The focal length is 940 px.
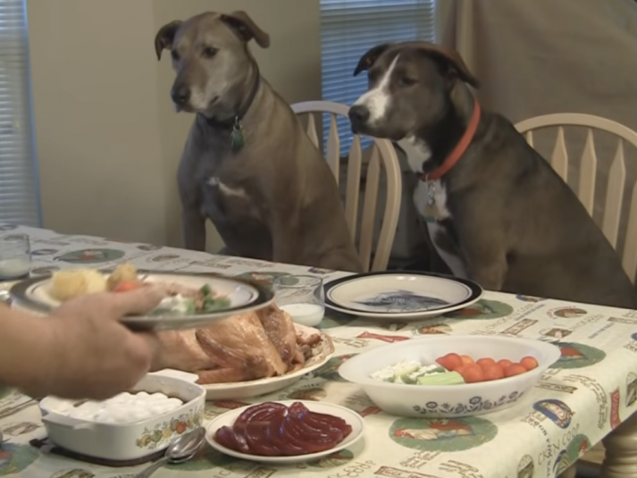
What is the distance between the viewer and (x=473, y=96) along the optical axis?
2413 mm

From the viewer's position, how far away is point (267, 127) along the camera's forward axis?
8.45 feet

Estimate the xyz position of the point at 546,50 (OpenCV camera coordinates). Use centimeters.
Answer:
(71, -59, 291)

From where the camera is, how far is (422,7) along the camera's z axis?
4.06m

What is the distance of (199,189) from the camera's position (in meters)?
2.59

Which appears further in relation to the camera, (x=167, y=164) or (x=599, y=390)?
(x=167, y=164)

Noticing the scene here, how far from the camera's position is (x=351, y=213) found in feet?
9.07

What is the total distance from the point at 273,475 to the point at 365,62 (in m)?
1.64

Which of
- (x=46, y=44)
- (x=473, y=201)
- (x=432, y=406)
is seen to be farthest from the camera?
(x=46, y=44)

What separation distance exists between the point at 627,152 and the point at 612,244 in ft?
1.57

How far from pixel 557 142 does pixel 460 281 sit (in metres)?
0.97

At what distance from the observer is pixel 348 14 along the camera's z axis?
379 centimetres

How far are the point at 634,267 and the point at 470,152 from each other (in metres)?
0.50

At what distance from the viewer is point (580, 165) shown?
274 centimetres

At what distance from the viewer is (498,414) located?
115 cm

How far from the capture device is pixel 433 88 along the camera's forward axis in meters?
2.34

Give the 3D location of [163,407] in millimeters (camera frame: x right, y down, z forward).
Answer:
(-182, 199, 1115)

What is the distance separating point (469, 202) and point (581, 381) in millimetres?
1074

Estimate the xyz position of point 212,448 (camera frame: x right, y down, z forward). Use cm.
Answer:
(-12, 24, 110)

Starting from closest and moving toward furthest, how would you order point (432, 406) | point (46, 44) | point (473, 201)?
point (432, 406)
point (473, 201)
point (46, 44)

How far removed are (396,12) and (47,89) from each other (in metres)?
1.67

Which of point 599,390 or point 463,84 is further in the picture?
point 463,84

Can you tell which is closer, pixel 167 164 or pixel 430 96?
pixel 430 96
